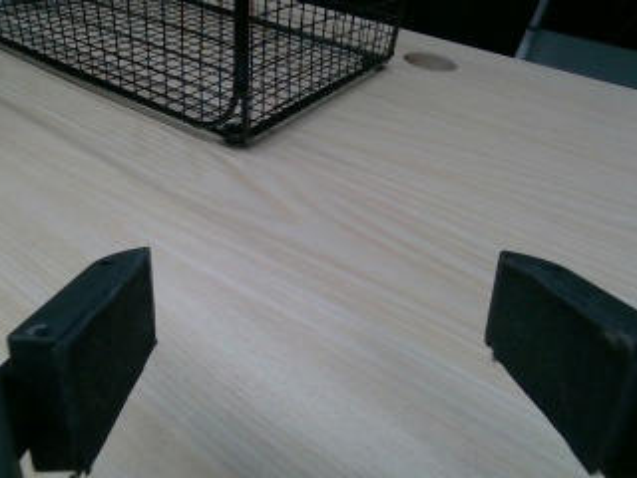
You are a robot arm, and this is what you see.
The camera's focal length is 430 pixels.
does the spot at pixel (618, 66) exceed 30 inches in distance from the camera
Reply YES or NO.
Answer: YES
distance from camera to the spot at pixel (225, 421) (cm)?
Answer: Roughly 12.6 centimetres.
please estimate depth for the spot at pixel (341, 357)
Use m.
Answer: I'd estimate 0.149 metres.
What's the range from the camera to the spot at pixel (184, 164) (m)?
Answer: Close to 0.226 metres.
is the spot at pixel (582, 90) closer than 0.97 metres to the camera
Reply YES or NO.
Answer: YES
